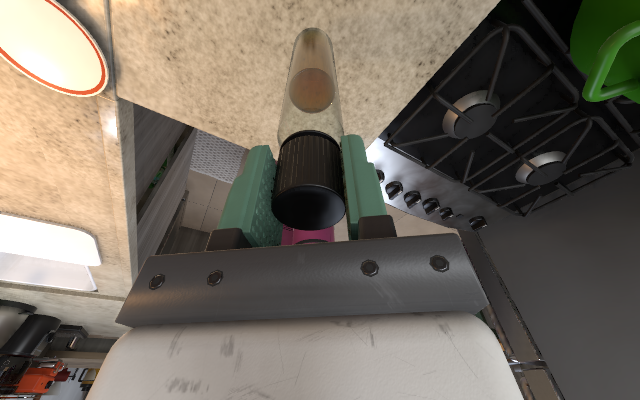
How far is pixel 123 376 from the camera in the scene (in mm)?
53

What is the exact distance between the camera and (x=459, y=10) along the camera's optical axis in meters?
0.252

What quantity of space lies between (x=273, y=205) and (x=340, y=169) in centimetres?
3.7

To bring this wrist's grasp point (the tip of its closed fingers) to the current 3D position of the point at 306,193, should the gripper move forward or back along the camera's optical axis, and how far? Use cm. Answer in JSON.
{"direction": "back", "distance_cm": 2.9}

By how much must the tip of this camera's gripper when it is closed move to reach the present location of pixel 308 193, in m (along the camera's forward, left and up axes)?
(-0.029, 0.000, -0.015)

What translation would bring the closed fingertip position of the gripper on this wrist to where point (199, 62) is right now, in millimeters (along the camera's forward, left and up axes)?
(157, 143, 151)

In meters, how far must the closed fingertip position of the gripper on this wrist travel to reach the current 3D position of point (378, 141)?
0.357

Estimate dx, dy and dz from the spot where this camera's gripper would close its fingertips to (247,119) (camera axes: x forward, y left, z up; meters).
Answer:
(0.217, 0.102, 0.102)

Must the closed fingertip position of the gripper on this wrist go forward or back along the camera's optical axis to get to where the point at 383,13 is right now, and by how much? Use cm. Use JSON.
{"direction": "forward", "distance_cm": 12.3}

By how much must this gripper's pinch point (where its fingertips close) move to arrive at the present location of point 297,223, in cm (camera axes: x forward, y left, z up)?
(-1.2, 0.6, -3.0)

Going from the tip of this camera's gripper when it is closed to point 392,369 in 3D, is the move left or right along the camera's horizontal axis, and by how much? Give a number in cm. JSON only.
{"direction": "right", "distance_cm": 2.0}

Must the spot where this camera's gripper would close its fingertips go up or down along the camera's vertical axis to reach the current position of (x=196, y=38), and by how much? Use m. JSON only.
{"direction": "up", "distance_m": 0.167}

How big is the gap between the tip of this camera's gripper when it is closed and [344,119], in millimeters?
246

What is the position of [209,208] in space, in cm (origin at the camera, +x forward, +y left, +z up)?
(204.3, 96.5, -7.4)

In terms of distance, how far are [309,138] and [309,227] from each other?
1.78 inches

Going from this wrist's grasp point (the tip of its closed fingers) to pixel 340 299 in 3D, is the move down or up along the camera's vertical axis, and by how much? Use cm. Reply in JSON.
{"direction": "down", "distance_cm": 4.3}

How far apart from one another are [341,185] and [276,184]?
1.18 inches

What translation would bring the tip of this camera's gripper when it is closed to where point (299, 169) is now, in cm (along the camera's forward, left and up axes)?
(-2.7, 0.4, -0.4)

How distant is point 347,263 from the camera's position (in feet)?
0.209

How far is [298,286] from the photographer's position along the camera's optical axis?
0.201ft
